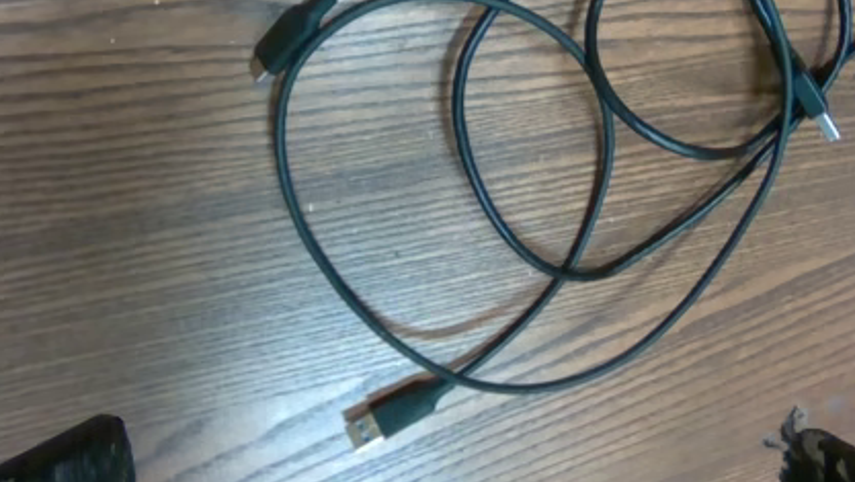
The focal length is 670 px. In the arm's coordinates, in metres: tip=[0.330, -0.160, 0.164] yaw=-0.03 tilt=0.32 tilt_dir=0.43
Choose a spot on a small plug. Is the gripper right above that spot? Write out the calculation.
Small plug: pixel (396, 407)
Spot straight below the gripper: (334, 172)
Gap right in the image ~ 0.021 m
Gap up in the image ~ -0.104 m
Image right, in the arm's axes = (cos(yaw), sin(yaw)) = (cos(-0.03), sin(-0.03)) = (1.000, -0.030)
Image up, in the arm's axes = (-sin(yaw), cos(yaw)) = (0.030, 1.000)
Move = gap right * image right + gap up * image up = 0.021 * (1.000, -0.030) + (-0.104) * (0.030, 1.000) = (0.018, -0.105) m
Goal = tip + move = (0.330, -0.160) + (0.018, -0.105) = (0.348, -0.265) m
Distance to move = sqrt(0.018**2 + (-0.105)**2) = 0.107 m
Lined up (within 0.02 m)? 0.107 >= 0.02, so no
